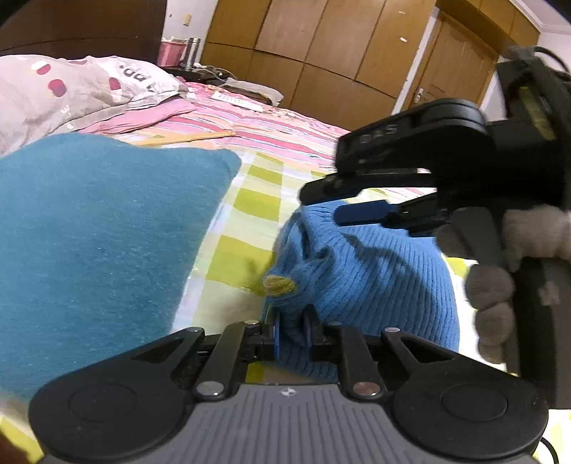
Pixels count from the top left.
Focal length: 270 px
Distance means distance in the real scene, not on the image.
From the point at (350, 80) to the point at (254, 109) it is 4.4 feet.
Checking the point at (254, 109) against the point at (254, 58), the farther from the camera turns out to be the point at (254, 58).
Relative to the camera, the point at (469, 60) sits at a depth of 6.0 feet.
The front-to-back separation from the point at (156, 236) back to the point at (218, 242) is 0.3 feet.
